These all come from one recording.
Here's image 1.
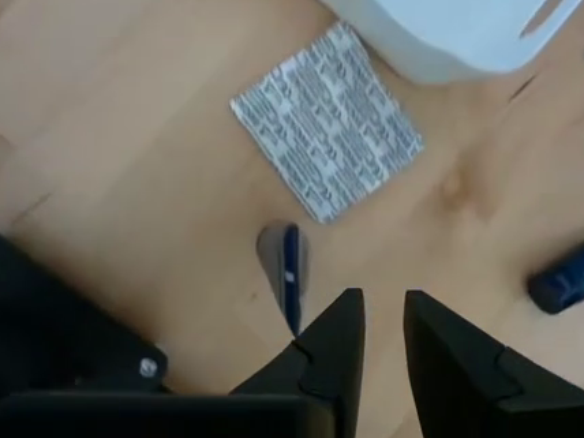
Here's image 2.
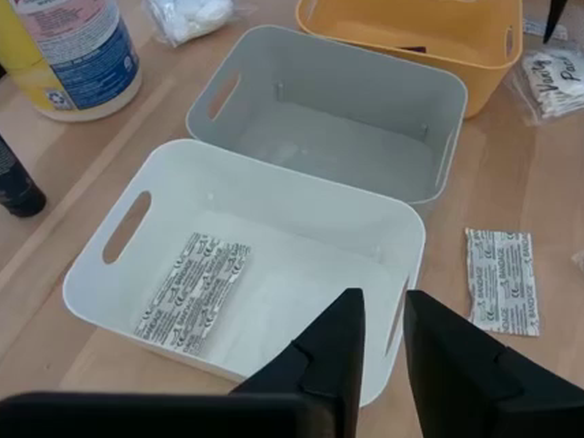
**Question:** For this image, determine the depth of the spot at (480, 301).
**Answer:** 33.4 centimeters.

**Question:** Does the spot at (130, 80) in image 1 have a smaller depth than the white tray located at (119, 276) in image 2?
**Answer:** Yes.

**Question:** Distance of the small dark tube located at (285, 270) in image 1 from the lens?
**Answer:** 26.3 centimeters.

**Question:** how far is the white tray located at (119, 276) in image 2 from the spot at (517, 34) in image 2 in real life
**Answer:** 39.3 centimeters.

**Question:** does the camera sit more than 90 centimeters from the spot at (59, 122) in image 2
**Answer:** No.

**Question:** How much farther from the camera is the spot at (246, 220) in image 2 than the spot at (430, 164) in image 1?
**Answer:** 10.2 centimeters.

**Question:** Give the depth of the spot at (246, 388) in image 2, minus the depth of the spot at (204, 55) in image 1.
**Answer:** -19.3 centimeters.

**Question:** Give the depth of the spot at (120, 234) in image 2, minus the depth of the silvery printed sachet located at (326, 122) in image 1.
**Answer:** 8.5 centimeters.

